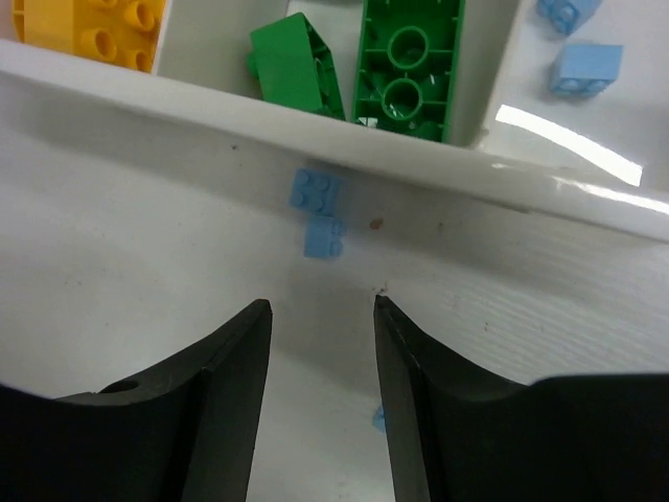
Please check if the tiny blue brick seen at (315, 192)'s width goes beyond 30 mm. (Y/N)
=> N
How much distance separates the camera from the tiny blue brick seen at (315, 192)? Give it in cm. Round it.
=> About 16 cm.
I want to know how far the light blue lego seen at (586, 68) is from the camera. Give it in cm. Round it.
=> Maybe 12 cm.
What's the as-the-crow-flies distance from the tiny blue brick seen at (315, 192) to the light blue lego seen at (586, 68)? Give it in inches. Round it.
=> approx 4 in
